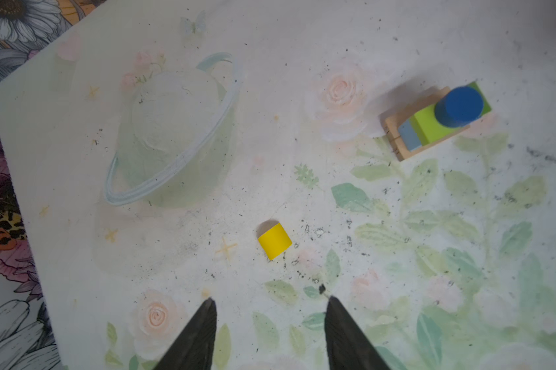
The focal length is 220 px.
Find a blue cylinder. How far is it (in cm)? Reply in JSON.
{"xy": [459, 106], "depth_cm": 18.9}
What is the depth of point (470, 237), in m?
0.25
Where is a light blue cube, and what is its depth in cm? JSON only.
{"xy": [408, 135], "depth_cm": 23.5}
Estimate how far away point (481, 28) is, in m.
0.26
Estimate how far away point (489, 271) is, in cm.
24.1
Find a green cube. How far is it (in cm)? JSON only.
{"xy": [429, 126], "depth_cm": 20.7}
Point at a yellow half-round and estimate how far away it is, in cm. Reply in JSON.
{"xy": [274, 240], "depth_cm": 27.2}
